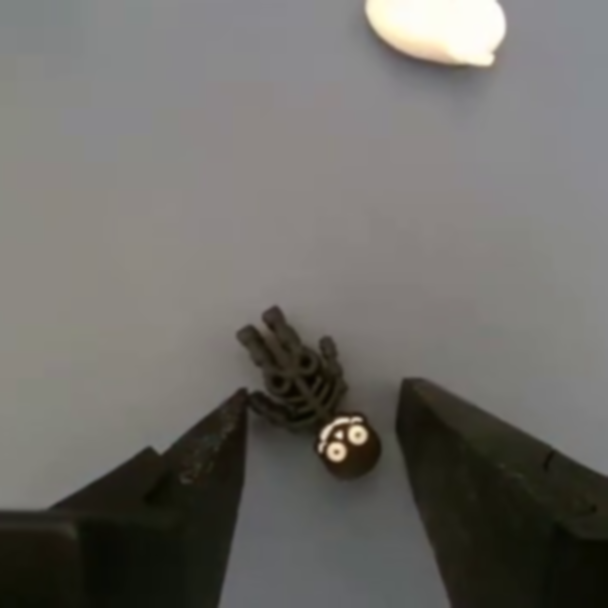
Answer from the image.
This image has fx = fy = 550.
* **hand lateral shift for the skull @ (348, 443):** 4 mm right
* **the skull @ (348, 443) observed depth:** 94 mm
